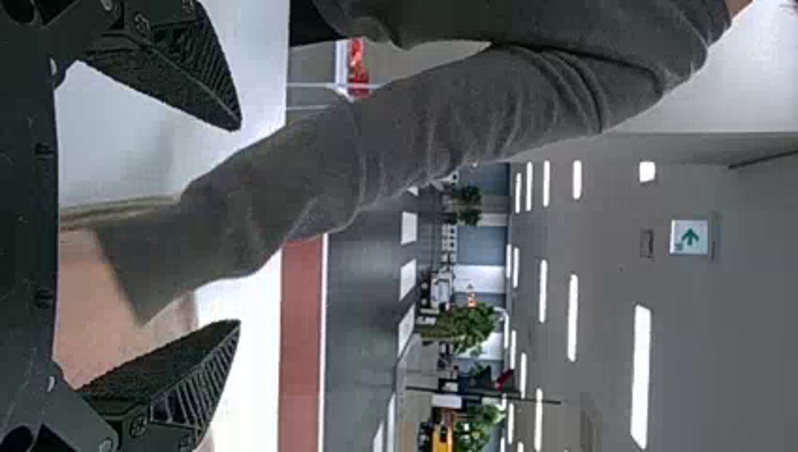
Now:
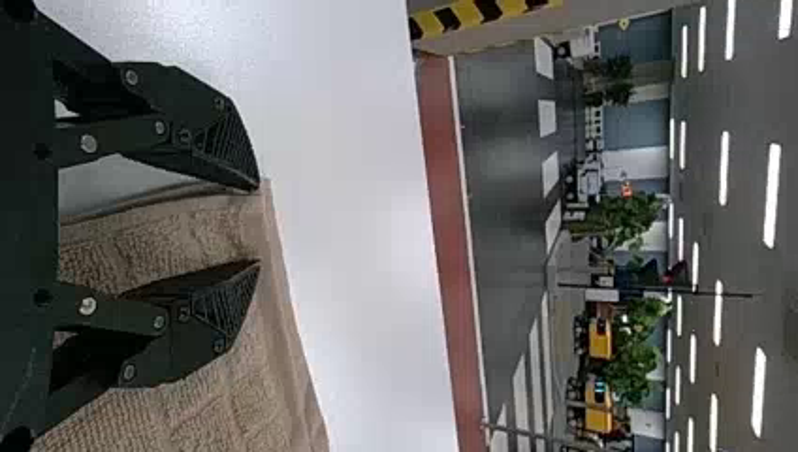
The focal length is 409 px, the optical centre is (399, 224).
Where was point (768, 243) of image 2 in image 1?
[571, 358]
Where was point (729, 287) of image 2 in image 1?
[546, 395]
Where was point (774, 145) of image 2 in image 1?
[574, 276]
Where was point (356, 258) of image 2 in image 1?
[217, 320]
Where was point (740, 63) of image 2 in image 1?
[553, 211]
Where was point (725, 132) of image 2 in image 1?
[544, 261]
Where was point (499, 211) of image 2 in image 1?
[356, 309]
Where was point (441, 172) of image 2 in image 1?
[304, 265]
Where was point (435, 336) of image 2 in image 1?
[269, 396]
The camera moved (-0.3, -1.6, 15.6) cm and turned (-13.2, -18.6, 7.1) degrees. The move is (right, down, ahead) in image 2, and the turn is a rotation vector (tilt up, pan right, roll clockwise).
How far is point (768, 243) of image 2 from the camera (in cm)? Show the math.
In image 1: (571, 358)
Lens distortion: small
Without the rotation = (571, 358) rotated by (13.2, 18.6, -7.1) degrees = (759, 242)
Shift in x = 759 − 768 = -9 px, too small to triangulate
Depth by eye ≈ 497.3 cm
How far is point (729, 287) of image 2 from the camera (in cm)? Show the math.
In image 1: (546, 395)
Lens distortion: small
Without the rotation = (546, 395) rotated by (13.2, 18.6, -7.1) degrees = (723, 284)
Shift in x = 723 − 729 = -6 px, too small to triangulate
Depth by eye ≈ 665.9 cm
